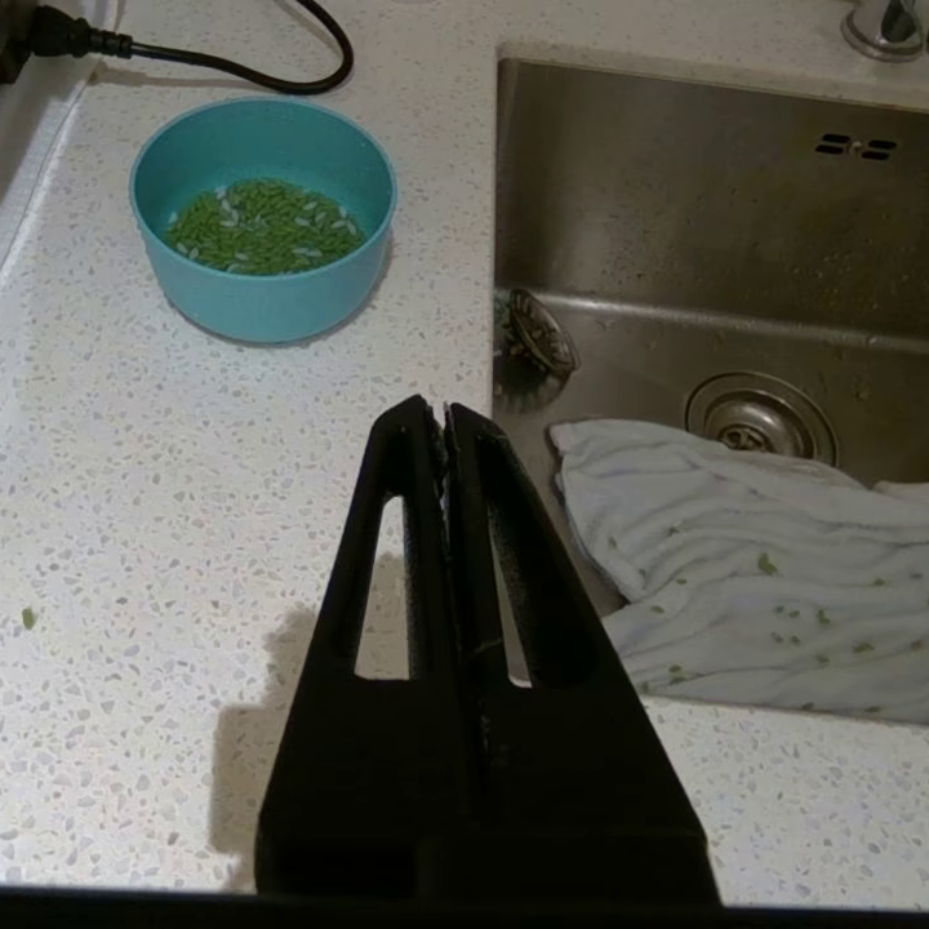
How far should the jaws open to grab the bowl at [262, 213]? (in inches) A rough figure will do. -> 4
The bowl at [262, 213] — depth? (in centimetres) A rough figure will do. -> 38
